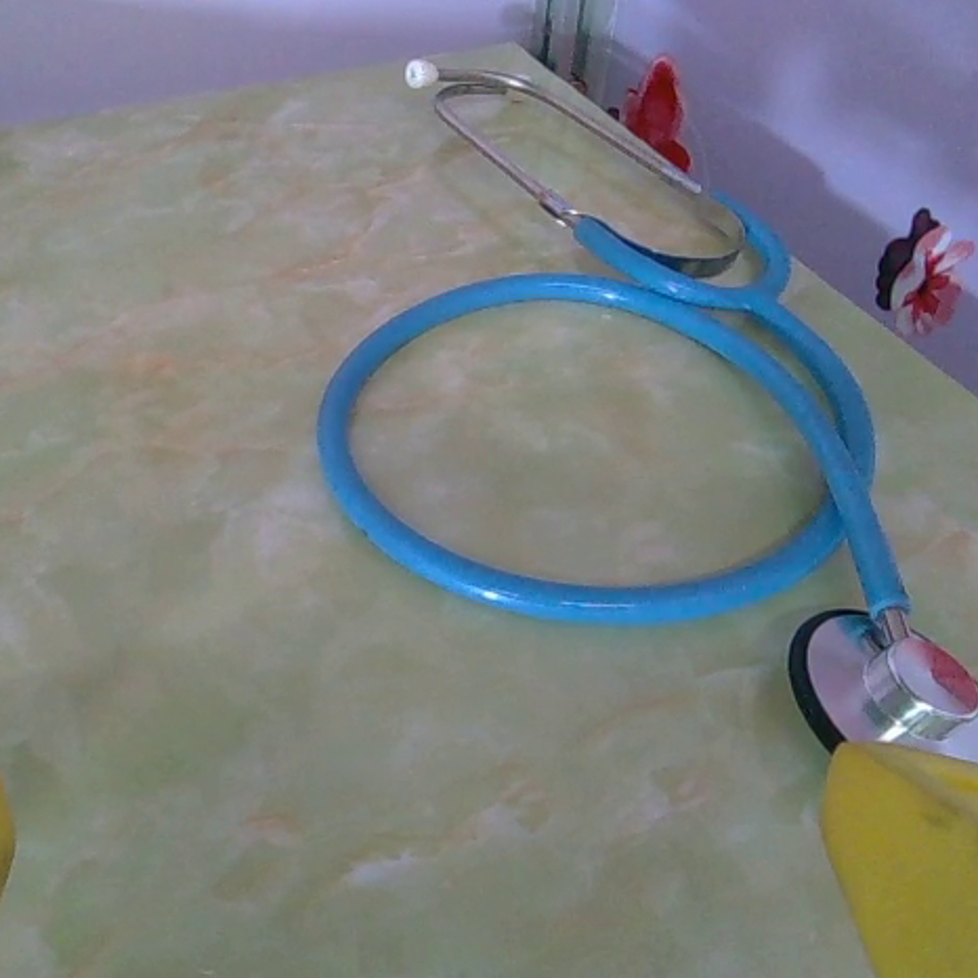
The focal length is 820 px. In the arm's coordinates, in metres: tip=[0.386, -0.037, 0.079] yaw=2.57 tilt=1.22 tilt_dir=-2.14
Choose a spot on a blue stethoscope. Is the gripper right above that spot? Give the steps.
Blue stethoscope: at (620, 603)
Where the gripper would land: (419, 963)
Offset right in the picture ≈ 0.047 m
Offset up in the picture ≈ 0.069 m
Picture right, in the arm's axes = (cos(yaw), sin(yaw)) = (cos(2.57), sin(2.57)) = (-0.841, 0.541)
Picture up, in the arm's axes = (-sin(yaw), cos(yaw)) = (-0.541, -0.841)
Move = offset right × picture right + offset up × picture up = 0.047 × (-0.841, 0.541) + 0.069 × (-0.541, -0.841) = (-0.077, -0.033) m
Goal = tip + move = (0.386, -0.037) + (-0.077, -0.033) = (0.309, -0.070) m
Length of the move = √((-0.077)² + (-0.033)²) = 0.084 m
Lined up (within 0.02 m)? 0.084 ≥ 0.02, so no
